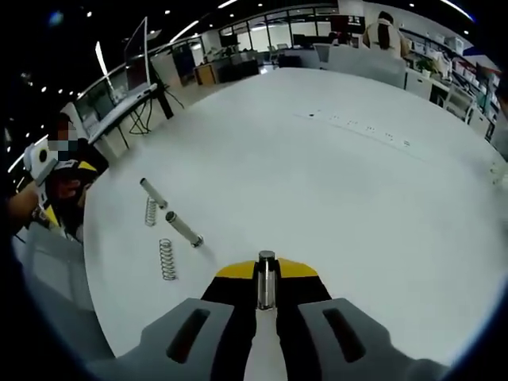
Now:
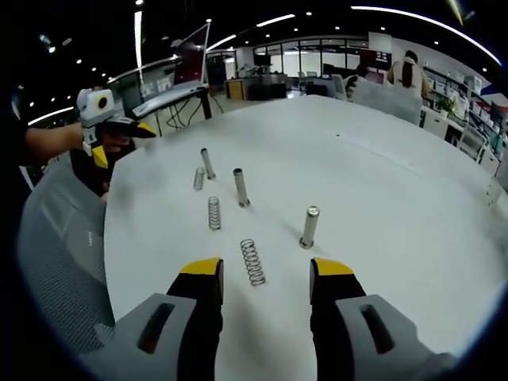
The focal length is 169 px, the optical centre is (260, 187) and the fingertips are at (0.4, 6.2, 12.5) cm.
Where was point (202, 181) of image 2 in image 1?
[154, 212]
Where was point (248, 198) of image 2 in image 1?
[198, 236]
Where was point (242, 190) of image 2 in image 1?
[187, 232]
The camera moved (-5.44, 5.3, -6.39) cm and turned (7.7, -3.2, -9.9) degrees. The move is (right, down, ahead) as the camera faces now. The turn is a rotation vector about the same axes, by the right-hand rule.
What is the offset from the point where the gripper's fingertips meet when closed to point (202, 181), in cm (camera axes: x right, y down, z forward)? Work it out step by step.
Match in image 1: (154, 212)
Lens distortion: too large to triangulate
Depth by eye ≈ 29.2 cm
Right of the camera ≈ -10.6 cm
Down from the camera ≈ -1.1 cm
Offset = (right, down, depth) - fingertips = (-10.6, -1.1, 29.2) - (0.4, 6.2, 12.5) = (-11.0, -7.3, 16.7) cm
Between the fingers? no
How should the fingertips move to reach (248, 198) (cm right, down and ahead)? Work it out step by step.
Match in image 1: (198, 236)
Lens distortion: small
Corrected for the turn = (198, 236) rotated by (-7.7, 3.2, 9.9) degrees = (196, 249)
Shift in x = 196 - 248 = -52 px
Pixels from centre = 196 - 260 = -64 px
Depth = (focal length · move right - pixels from centre · move ahead) / shift = (169 · (-5.44) - (-64) · (-6.39)) / (-52) = (-919.36 - 408.96) / (-52) = -1328.32 / (-52) = 25.5 cm
Right of the camera = (x - centre x) · depth / focal length = (248 - 260) · 25.5 / 169 = -1.8 cm
Down from the camera = (y - centre y) · depth / focal length = (198 - 187) · 25.5 / 169 = 1.7 cm
Offset = (right, down, depth) - fingertips = (-1.8, 1.7, 25.5) - (0.4, 6.2, 12.5) = (-2.2, -4.5, 13.0) cm
Between the fingers? no
